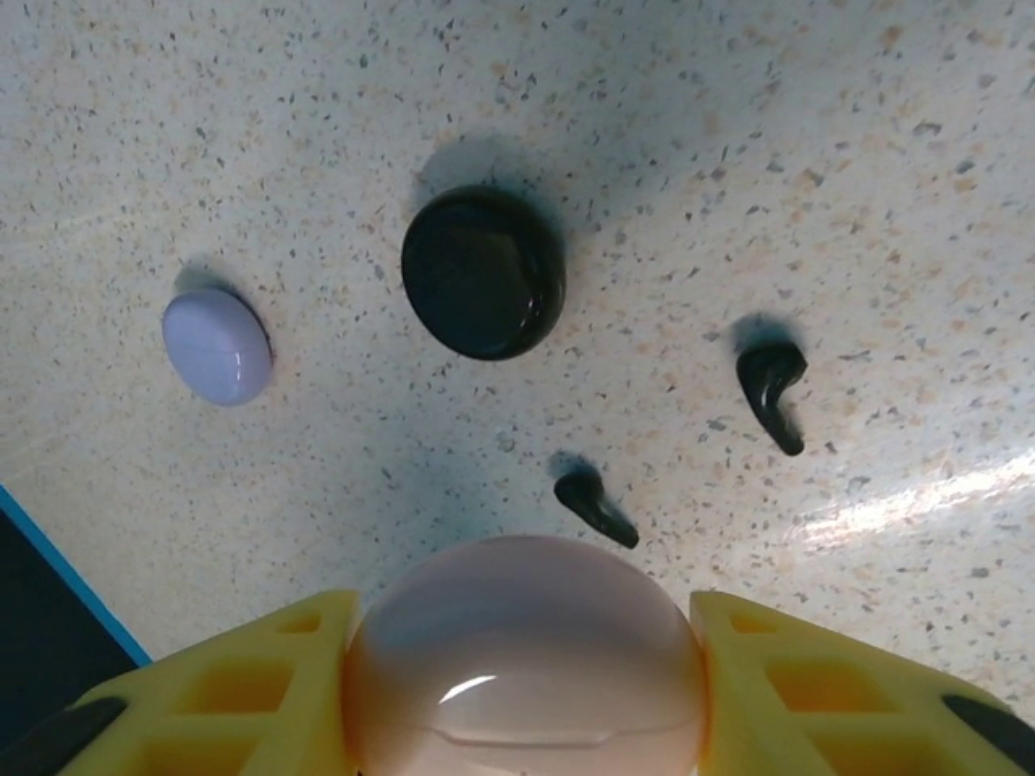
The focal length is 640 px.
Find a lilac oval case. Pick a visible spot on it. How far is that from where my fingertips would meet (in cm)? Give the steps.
Where the fingertips would meet: at (529, 629), depth ~ 9.3 cm
Lilac oval case: at (217, 346), depth ~ 24.1 cm
Ahead = object depth - fingertip depth = 24.1 - 9.3 = 14.8 cm
Right of the fingertips ~ -11.7 cm
Down from the fingertips ~ -5.3 cm
Straight-line distance = sqrt(ahead**2 + right**2 + down**2) = sqrt(14.8**2 + (-11.7)**2 + (-5.3)**2) = 19.6 cm
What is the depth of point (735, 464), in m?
0.179
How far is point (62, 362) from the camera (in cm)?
35.1
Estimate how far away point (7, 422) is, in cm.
43.1
